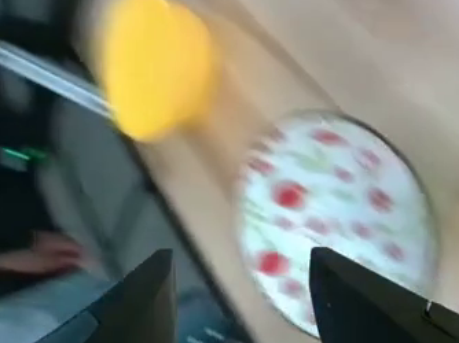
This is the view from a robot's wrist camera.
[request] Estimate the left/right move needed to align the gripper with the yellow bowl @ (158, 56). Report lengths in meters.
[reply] That's 0.053 meters left.
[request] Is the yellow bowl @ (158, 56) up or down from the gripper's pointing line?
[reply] In the end effector's frame, pointing straight at the yellow bowl @ (158, 56) requires the gripper to move up.
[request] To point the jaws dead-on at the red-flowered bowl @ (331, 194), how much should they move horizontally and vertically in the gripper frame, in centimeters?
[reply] It's 6.0 centimeters right and 3.4 centimeters down in the gripper's frame.
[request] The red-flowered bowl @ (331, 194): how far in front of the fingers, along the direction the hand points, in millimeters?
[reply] About 152 millimeters along the axis.
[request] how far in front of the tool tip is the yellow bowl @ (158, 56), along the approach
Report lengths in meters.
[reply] Estimated 0.282 meters.
